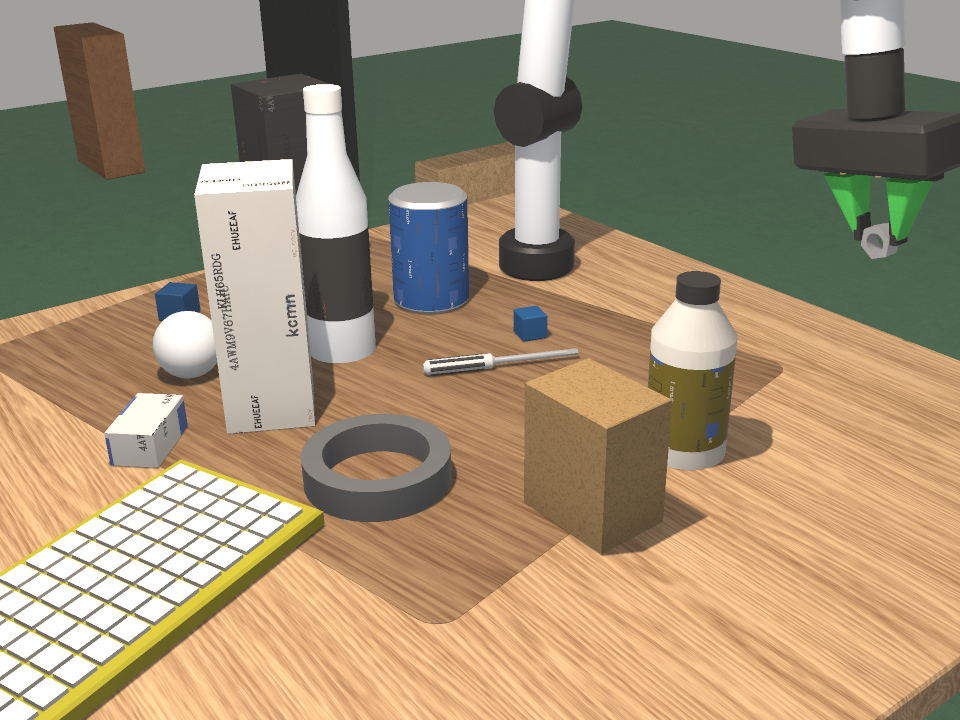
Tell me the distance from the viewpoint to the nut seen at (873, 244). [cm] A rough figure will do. ~89 centimetres.
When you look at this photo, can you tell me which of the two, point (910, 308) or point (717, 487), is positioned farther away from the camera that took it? Point (910, 308).
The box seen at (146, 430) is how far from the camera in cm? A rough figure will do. ~78 centimetres.
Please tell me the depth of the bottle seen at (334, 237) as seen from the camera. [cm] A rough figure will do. ~88 centimetres.
